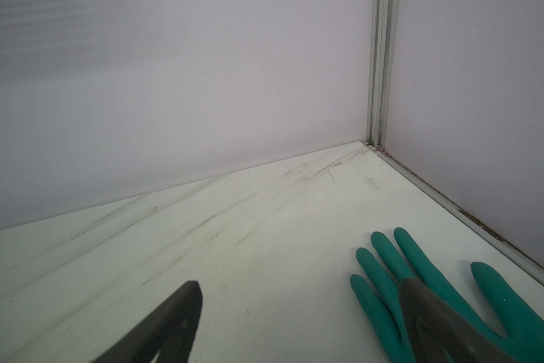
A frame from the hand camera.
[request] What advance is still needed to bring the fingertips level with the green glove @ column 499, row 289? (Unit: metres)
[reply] About 0.051 m.
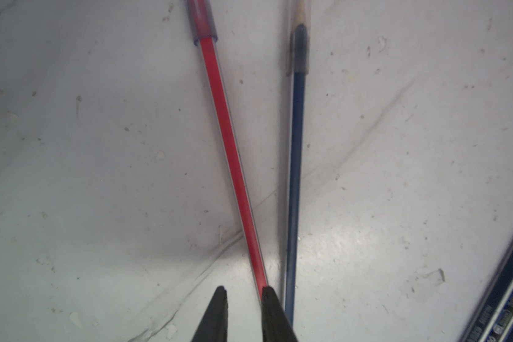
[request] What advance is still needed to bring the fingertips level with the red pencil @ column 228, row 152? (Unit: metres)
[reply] About 0.033 m.
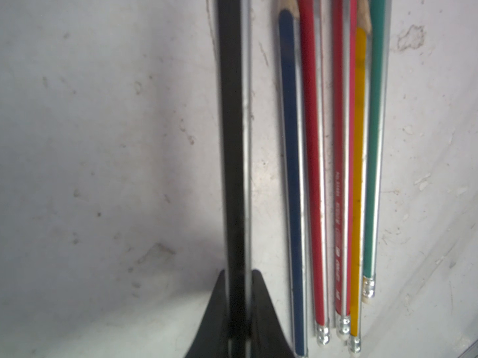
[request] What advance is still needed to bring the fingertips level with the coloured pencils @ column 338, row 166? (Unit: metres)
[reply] About 0.021 m.
